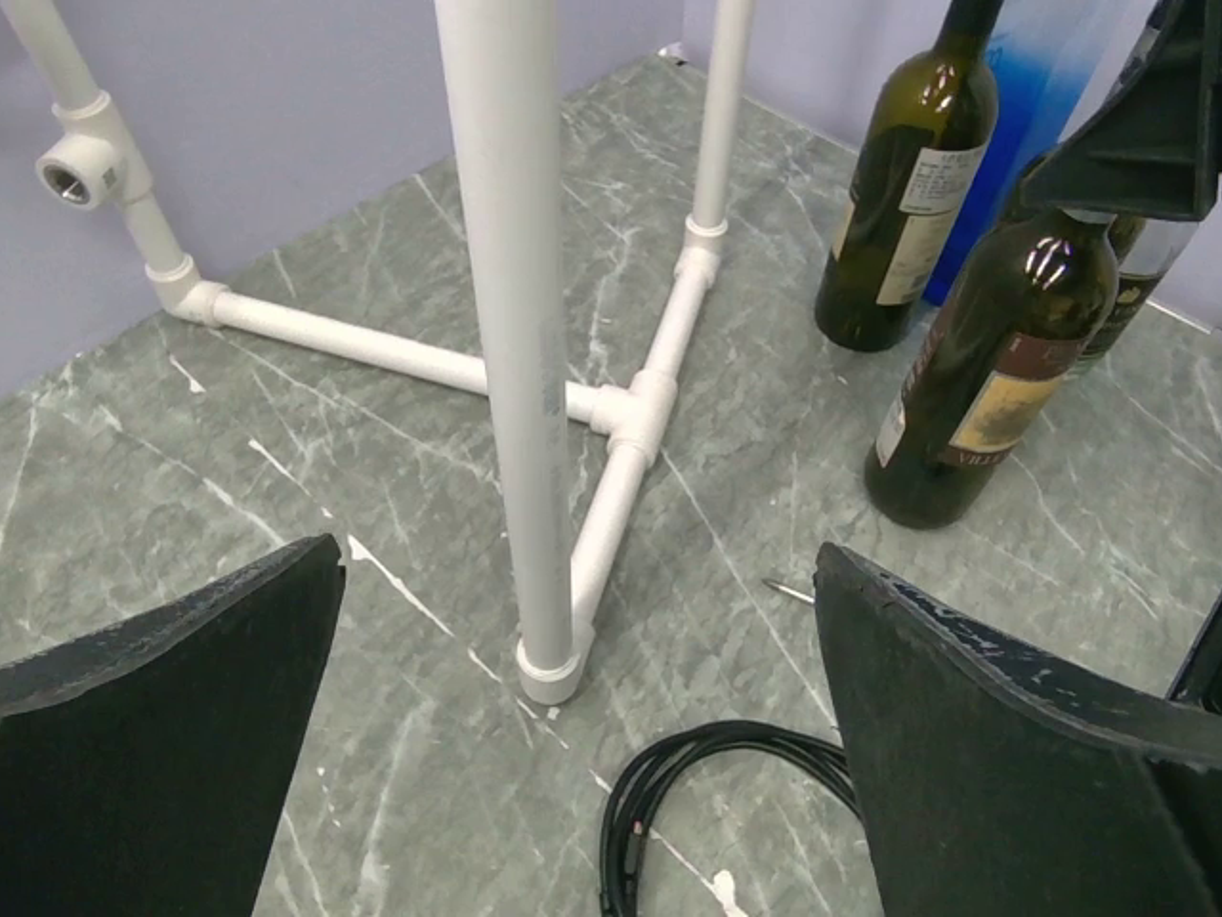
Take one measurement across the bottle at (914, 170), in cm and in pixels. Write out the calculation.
Physical size ≈ 7.1 cm
Opposite edges: (861, 153), (968, 188)
Apparent size = √((968 − 861)² + (188 − 153)²) = 113 px
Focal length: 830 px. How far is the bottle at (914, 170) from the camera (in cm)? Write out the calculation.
Distance from the camera = focal length × physical size ÷ apparent size = 830 × 7.1 ÷ 113 = 52.2 cm
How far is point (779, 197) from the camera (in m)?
0.750
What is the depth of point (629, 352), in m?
0.629
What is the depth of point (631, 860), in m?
0.402
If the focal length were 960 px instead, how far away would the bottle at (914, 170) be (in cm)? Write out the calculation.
Distance from the camera = focal length × physical size ÷ apparent size = 960 × 7.1 ÷ 113 = 60.3 cm
